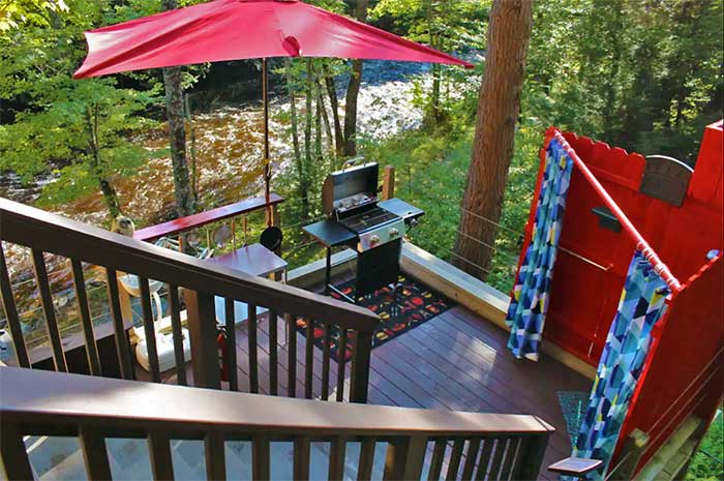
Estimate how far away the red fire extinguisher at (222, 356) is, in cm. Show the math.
Opposite edges: (221, 326), (223, 381)
Actual size ≈ 34.8 cm
Size in the image = sqrt((223 - 221)^2 + (381 - 326)^2) = 55 px
Focal length ≈ 550 px
Depth = focal length * actual size / size in the image = 550 * 34.8 / 55 = 348.0 cm
